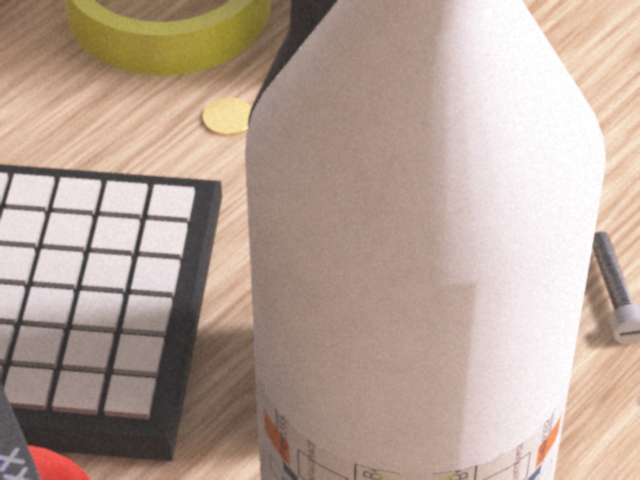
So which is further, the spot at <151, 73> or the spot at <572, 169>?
The spot at <151, 73>.

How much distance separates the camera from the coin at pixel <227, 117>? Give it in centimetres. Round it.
78 cm.

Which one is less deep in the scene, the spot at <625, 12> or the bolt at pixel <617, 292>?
The bolt at pixel <617, 292>.

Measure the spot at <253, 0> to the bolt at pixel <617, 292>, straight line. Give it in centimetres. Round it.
21 cm.

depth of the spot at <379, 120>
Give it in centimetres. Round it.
41 cm.

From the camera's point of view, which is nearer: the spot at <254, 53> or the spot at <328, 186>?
The spot at <328, 186>.

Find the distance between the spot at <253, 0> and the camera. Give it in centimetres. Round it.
80 cm.

